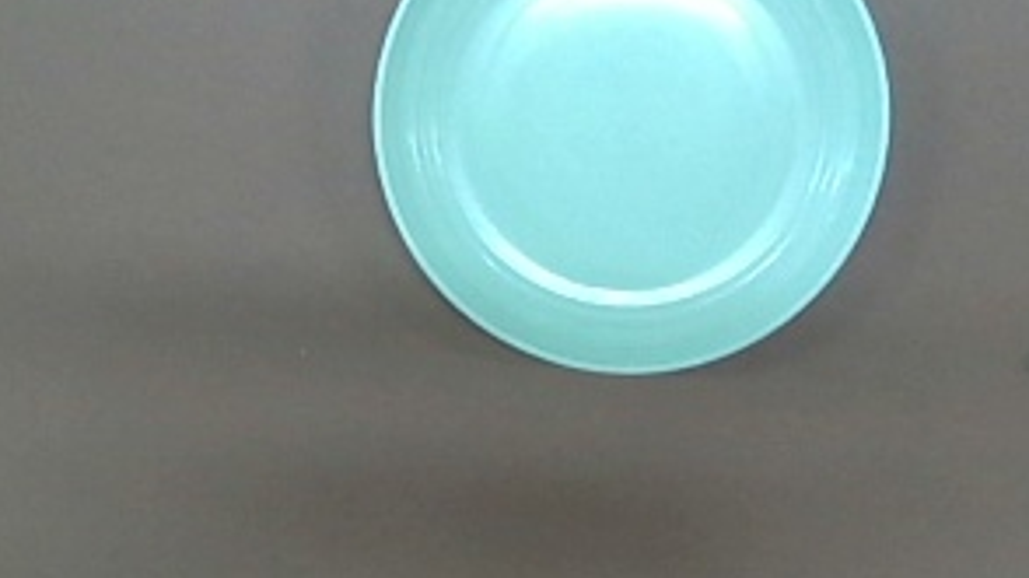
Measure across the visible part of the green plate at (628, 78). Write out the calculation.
Actual span ~ 19.7 cm
Opposite edges: (376, 117), (887, 117)
Span in the image = 887 - 376 = 511 px
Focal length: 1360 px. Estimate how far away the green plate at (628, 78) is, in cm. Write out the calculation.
Distance = focal length * actual span / span in the image = 1360 * 19.7 / 511 = 52.4 cm
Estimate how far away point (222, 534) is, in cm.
56.5
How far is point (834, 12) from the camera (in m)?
0.521
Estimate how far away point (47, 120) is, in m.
0.545
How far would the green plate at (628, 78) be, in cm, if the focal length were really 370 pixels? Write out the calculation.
Distance = focal length * actual span / span in the image = 370 * 19.7 / 511 = 14.3 cm
